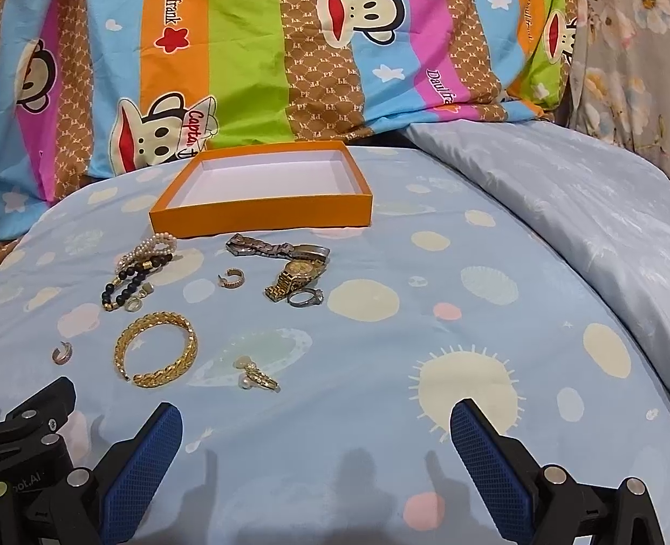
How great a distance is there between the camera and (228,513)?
0.113m

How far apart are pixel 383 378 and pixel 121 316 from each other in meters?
0.191

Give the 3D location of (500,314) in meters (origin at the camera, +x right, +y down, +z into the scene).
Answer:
(0.118, 0.027, 0.217)

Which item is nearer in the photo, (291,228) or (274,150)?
(291,228)

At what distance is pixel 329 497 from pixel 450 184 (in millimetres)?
395

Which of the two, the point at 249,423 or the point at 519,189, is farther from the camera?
the point at 519,189

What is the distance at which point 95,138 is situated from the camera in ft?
1.611

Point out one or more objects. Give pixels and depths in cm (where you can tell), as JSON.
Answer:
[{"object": "watch", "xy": [288, 269], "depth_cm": 23.6}, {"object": "ring", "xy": [307, 296]}, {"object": "small hoop earring", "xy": [232, 277]}]

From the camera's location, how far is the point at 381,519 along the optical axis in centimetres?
11.4

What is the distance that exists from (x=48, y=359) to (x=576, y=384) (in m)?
0.371

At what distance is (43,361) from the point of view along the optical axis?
17.0 cm

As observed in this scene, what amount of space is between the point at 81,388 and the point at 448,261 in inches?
11.37

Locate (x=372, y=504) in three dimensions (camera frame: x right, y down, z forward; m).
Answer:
(0.018, 0.100, 0.120)

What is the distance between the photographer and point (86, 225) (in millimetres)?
335

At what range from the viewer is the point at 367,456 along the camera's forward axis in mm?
139

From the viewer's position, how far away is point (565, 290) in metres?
0.242

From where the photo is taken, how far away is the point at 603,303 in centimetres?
23.1

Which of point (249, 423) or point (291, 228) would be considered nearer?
point (249, 423)
